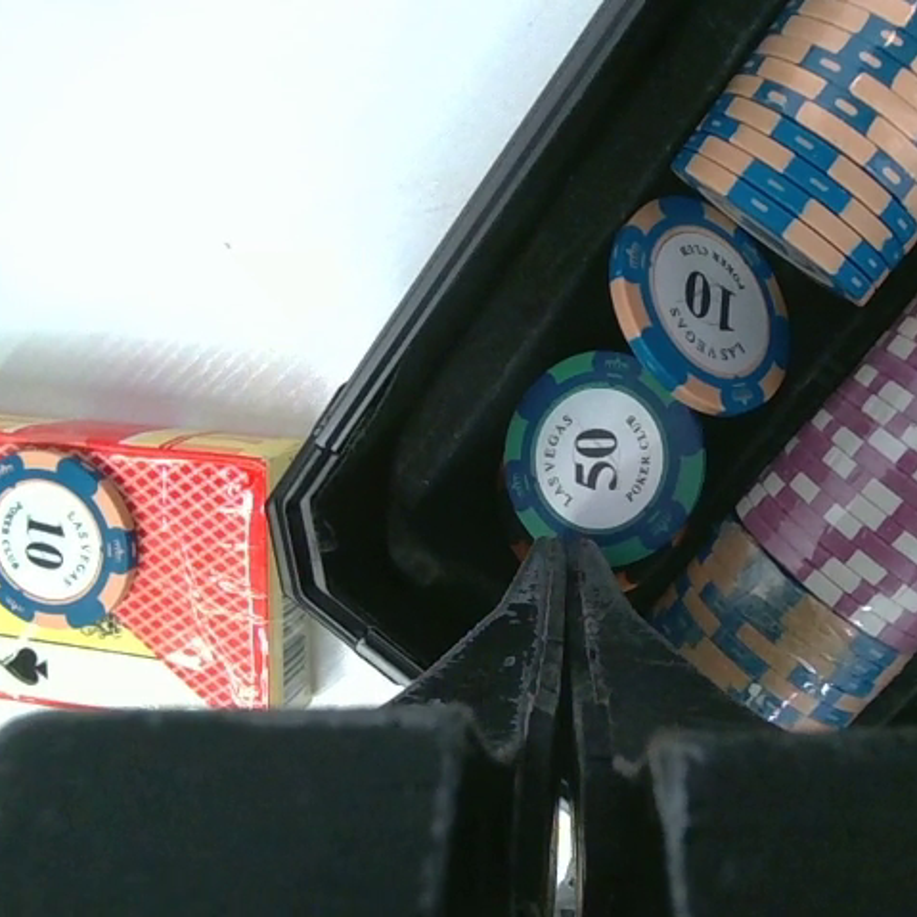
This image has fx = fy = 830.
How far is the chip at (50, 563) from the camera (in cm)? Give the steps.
True span: about 4.0 cm
Edges: (50, 450), (50, 626)
Span in pixels = 626 - 450 = 176 px
Distance from the camera = focal length * true span / span in pixels = 830 * 4.0 / 176 = 18.9 cm
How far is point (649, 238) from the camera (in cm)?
13.5
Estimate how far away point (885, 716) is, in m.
0.154
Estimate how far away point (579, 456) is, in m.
0.143
